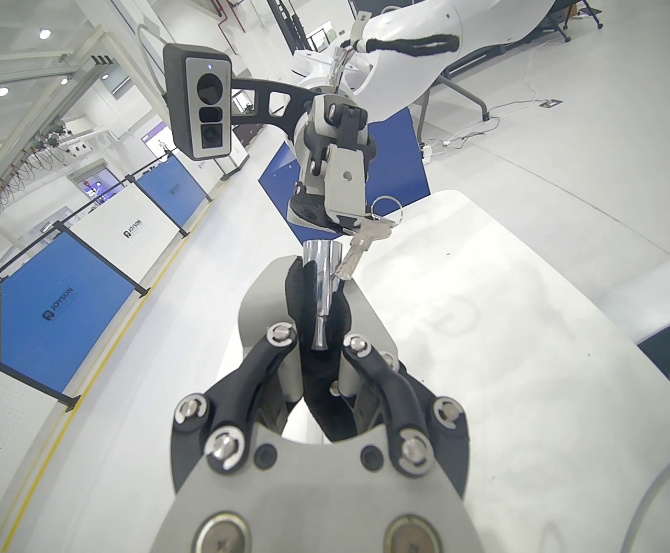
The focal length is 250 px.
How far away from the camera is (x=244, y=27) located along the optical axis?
17.767ft

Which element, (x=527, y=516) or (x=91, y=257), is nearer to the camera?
(x=527, y=516)

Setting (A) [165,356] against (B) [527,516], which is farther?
(A) [165,356]

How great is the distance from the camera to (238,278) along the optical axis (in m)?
2.205

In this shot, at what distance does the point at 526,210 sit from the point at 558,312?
1261 millimetres

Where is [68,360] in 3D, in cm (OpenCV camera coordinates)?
(-252.1, 78.5, 233.9)

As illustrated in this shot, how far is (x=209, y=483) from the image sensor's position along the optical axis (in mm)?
54

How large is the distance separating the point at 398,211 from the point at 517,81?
304.1 centimetres

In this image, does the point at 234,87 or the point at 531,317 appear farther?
the point at 531,317

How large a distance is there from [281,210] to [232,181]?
5.636 m

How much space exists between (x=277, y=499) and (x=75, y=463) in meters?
2.604

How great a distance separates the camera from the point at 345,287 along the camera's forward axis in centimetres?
11.3

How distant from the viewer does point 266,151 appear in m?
5.560

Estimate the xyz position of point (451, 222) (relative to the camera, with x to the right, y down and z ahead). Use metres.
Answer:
(0.274, -0.123, 0.517)

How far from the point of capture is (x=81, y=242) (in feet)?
9.129

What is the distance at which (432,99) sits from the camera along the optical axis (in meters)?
3.069

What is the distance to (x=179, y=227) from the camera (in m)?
4.274

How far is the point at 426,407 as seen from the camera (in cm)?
7.4

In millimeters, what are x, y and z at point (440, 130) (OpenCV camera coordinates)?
(1161, -1452, 2343)

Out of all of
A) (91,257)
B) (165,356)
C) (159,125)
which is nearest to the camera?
(165,356)

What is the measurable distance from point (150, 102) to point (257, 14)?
10.919ft

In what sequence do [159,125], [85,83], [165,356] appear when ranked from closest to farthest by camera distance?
[165,356]
[85,83]
[159,125]

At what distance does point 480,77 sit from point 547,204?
9.122ft
